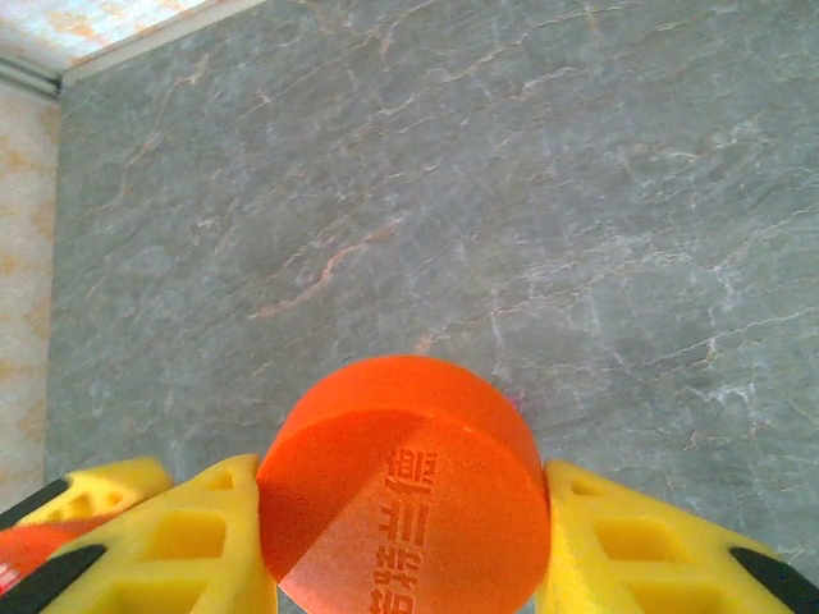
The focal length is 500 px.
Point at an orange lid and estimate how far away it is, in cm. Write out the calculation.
Location: (402, 491)
Edge pixels: (259, 484), (543, 484)
Apparent size = 543 - 259 = 284 px
True size ≈ 4.3 cm
Distance = focal length × true size / apparent size = 500 × 4.3 / 284 = 7.6 cm
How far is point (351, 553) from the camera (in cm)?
7.7
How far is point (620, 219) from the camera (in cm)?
33.0
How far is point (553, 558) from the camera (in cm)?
6.0
